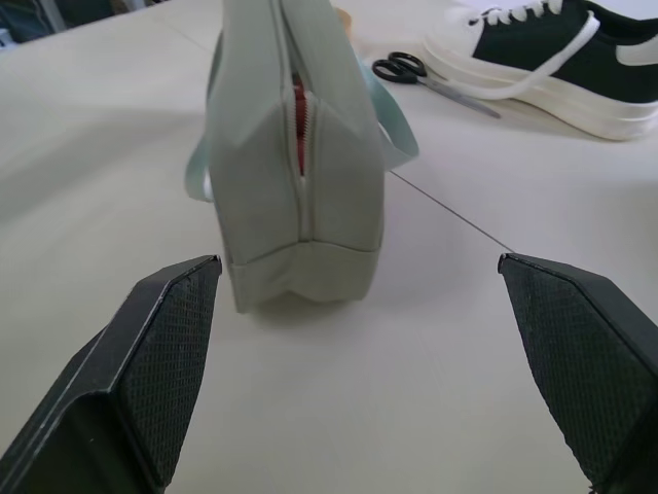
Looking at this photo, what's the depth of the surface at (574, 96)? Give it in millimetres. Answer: 395 mm
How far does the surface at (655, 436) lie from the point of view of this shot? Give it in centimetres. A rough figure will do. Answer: 6 cm
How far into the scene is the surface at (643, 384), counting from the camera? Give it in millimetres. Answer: 57 mm
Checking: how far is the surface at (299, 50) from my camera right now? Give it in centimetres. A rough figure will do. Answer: 16 cm
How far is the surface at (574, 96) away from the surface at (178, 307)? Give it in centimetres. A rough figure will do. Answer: 45 cm
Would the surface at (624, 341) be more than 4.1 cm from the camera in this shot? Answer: yes
